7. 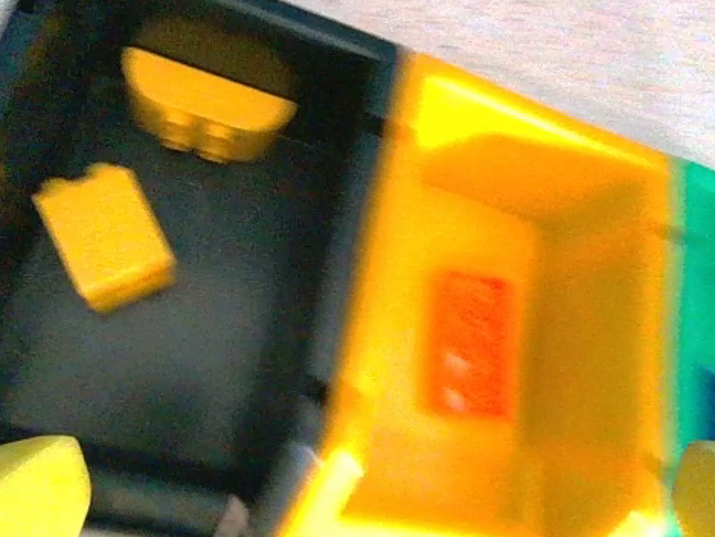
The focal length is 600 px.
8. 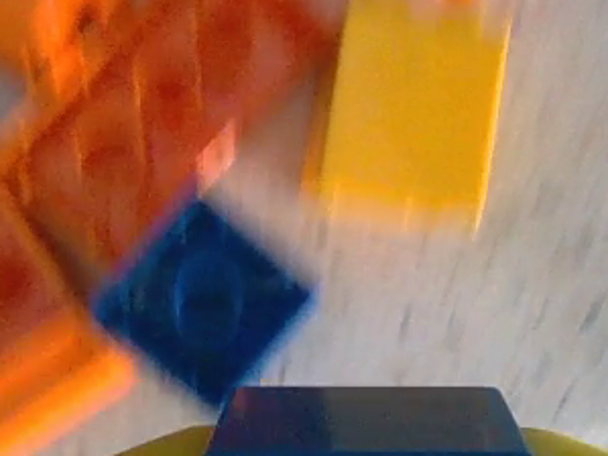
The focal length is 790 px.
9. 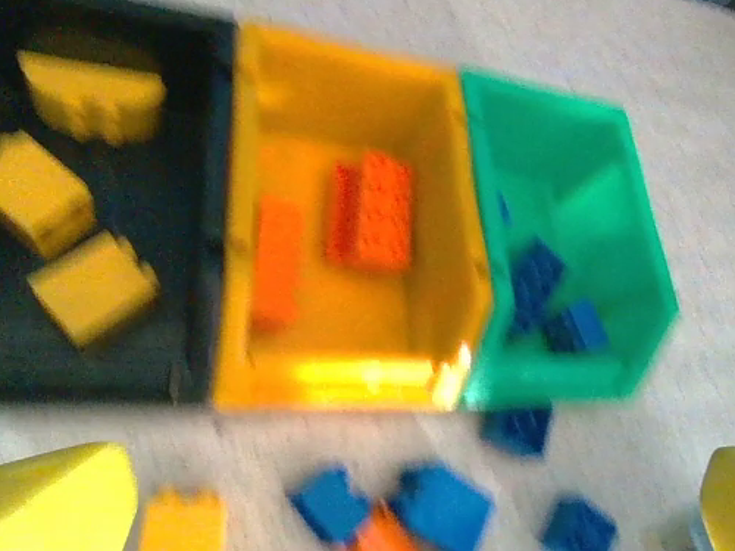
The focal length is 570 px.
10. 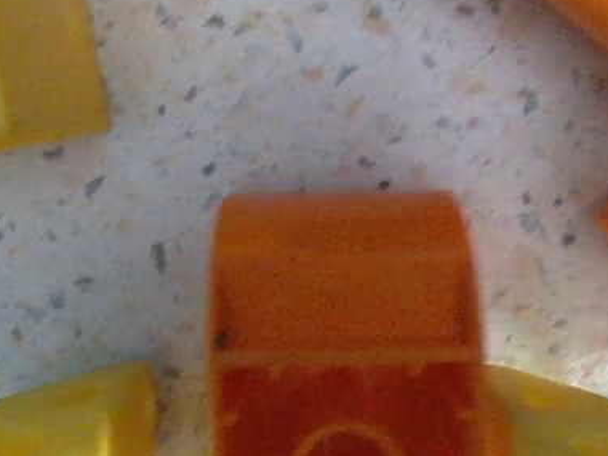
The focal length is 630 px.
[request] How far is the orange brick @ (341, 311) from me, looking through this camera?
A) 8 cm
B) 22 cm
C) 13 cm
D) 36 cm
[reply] A
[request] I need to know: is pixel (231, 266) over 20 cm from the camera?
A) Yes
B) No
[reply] B
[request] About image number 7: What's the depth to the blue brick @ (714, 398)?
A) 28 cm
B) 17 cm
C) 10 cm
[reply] A
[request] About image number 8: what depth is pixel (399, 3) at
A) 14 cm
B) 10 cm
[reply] A
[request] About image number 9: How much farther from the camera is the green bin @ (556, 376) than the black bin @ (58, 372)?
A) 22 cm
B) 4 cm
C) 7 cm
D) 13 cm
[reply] C
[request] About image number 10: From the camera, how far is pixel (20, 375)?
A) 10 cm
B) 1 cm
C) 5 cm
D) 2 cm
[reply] A
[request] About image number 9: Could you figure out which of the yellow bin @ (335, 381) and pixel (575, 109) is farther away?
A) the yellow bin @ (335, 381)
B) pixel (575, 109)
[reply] B
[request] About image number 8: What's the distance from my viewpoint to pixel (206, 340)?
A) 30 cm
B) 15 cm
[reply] B
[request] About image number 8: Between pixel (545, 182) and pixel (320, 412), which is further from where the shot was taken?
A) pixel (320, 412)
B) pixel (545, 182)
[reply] B
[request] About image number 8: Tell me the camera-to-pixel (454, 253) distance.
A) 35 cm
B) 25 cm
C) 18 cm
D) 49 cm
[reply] C
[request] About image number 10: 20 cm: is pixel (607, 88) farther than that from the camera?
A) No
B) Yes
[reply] A
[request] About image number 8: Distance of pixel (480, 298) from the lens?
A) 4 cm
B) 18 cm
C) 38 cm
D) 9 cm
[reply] B
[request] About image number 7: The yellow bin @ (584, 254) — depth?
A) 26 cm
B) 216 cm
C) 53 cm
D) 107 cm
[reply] A
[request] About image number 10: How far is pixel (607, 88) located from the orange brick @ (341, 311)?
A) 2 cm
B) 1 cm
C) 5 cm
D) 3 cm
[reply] C
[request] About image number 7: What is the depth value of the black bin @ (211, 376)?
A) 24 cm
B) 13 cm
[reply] A
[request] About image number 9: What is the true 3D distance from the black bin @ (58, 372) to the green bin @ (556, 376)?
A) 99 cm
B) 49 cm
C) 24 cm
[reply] C
